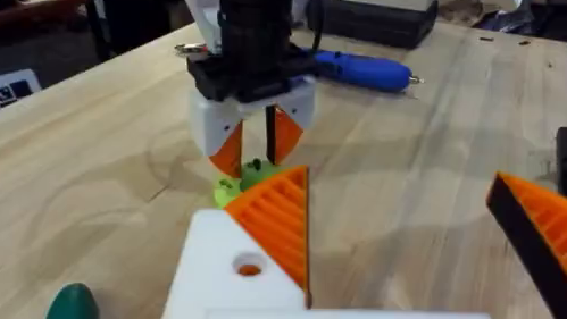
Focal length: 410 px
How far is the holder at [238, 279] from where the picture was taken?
Around 12.9 cm.
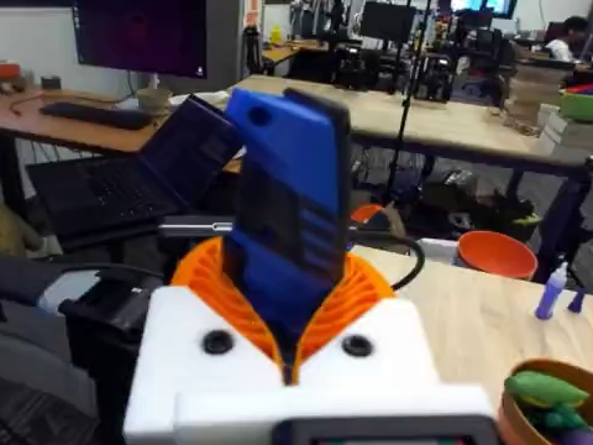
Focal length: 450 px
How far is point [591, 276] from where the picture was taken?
Around 248.8 cm.
